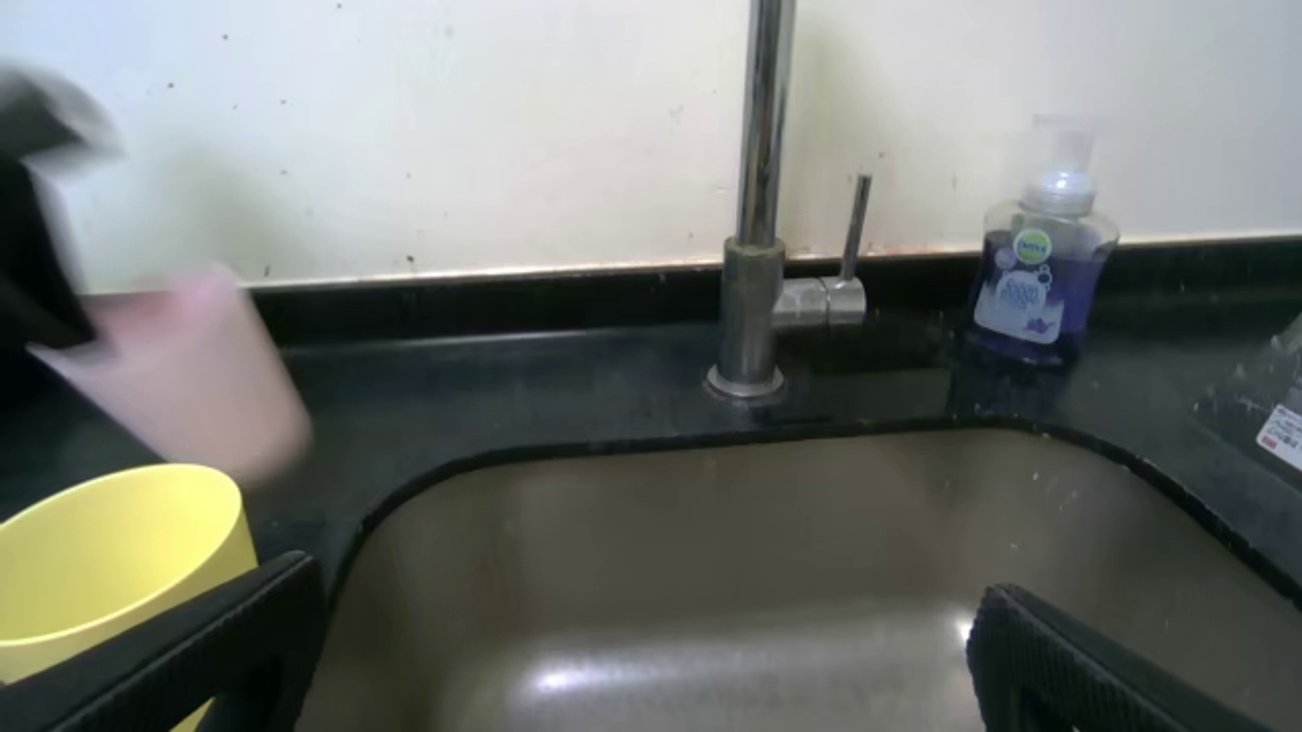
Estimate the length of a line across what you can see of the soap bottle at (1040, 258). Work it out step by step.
True size ≈ 15.8 cm
Edges: (1008, 356), (1084, 131)
Apparent size = √((1084 − 1008)² + (356 − 131)²) = 237 px
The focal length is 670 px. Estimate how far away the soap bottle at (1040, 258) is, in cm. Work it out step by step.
Distance from the camera = focal length × true size ÷ apparent size = 670 × 15.8 ÷ 237 = 44.7 cm
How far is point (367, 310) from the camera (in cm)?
48.2
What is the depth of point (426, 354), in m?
0.49
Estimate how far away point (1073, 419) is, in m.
0.41
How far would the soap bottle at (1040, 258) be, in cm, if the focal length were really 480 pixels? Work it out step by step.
Distance from the camera = focal length × true size ÷ apparent size = 480 × 15.8 ÷ 237 = 32.0 cm
